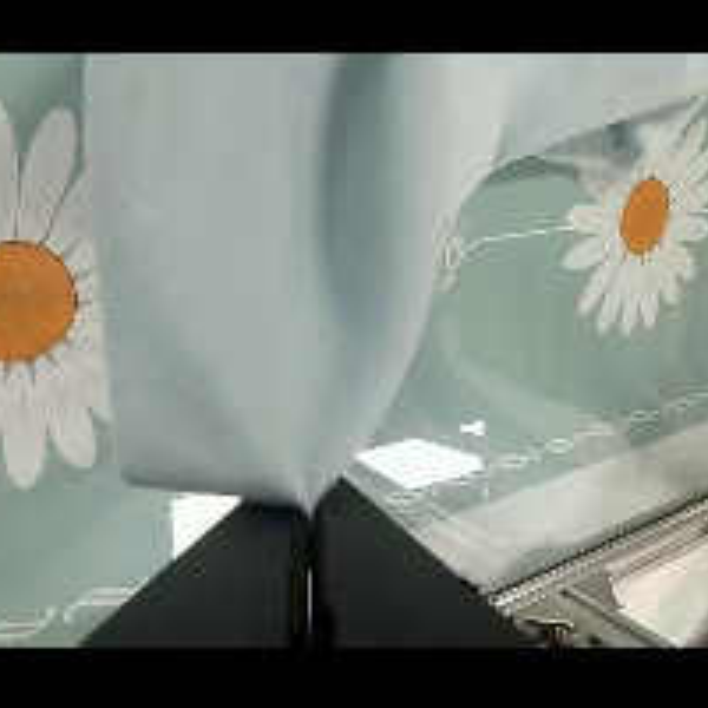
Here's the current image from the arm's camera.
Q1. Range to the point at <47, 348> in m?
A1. The camera is 0.267 meters from the point at <47, 348>.

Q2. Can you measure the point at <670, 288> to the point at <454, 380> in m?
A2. Close to 0.156 meters.

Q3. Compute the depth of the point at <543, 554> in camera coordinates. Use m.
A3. Approximately 0.457 meters.

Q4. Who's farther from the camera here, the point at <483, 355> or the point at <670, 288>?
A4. Looks like the point at <670, 288>.

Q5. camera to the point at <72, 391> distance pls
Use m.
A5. I'd say 0.275 meters.

